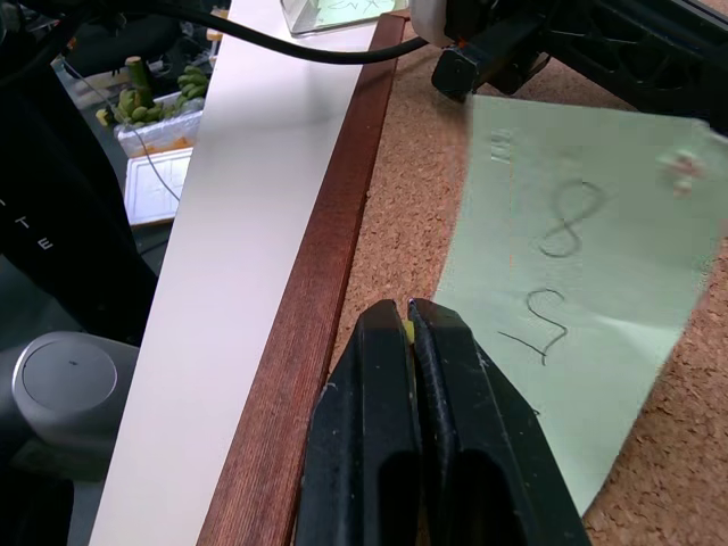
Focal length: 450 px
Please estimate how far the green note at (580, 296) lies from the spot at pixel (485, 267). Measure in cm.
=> Roughly 2.3 cm in a straight line.
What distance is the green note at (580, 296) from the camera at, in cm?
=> 10.0 cm or so.
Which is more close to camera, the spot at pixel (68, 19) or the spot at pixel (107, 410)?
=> The spot at pixel (68, 19) sits closer.
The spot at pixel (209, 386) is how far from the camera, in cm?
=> I'd estimate 11.8 cm.
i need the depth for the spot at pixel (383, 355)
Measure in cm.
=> That's 7.3 cm.
